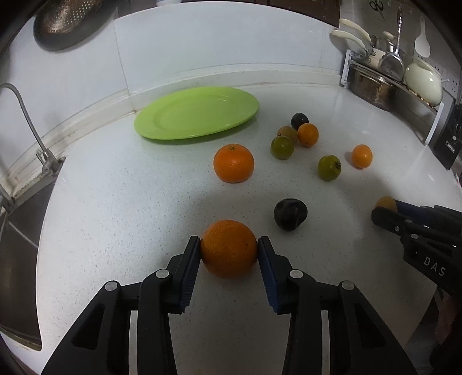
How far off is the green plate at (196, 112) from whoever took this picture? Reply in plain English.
The green plate at (196, 112) lies at roughly 28.4 centimeters from the camera.
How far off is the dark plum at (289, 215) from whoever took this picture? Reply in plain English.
The dark plum at (289, 215) lies at roughly 13.0 centimeters from the camera.
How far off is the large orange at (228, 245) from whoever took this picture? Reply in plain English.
The large orange at (228, 245) lies at roughly 9.8 centimeters from the camera.
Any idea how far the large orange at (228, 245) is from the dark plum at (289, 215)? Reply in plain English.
The large orange at (228, 245) and the dark plum at (289, 215) are 5.8 centimeters apart.
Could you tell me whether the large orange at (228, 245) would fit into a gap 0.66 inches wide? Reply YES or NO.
NO
